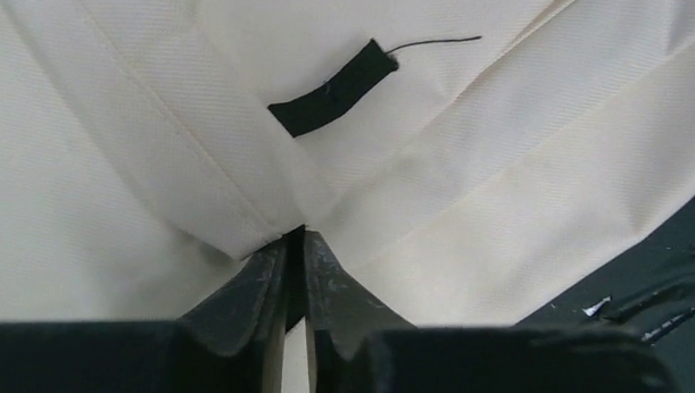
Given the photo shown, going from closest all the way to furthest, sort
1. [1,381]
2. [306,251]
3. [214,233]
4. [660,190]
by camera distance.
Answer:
[1,381] → [306,251] → [214,233] → [660,190]

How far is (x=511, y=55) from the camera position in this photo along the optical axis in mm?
159

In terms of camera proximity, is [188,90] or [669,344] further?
[669,344]

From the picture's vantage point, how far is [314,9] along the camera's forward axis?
0.485 feet

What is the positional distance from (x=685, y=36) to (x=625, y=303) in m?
0.108

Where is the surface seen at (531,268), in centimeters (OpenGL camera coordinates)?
(6.2, -2.4, -17.2)

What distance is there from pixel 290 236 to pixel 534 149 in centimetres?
8.5

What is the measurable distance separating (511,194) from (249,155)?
0.289 ft

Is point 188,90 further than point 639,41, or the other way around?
point 639,41

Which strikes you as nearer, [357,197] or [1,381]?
[1,381]

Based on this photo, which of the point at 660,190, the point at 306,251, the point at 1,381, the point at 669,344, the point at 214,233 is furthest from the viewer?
the point at 669,344

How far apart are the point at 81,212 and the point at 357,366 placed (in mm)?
132

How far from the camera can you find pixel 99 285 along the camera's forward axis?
0.148 meters

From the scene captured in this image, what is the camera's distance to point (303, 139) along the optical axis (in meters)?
0.152

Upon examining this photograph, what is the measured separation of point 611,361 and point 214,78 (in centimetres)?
12.4

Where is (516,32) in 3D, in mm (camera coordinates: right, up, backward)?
(53, 52, -158)

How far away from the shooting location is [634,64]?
0.528ft

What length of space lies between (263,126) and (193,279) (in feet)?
0.179

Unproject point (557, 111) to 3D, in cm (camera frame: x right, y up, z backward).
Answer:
(6.7, 2.7, -16.3)

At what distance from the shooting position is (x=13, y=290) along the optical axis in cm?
14.4

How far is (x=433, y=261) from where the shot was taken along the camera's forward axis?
169 mm

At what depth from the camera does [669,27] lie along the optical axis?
15.8cm

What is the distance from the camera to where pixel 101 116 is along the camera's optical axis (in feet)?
0.445
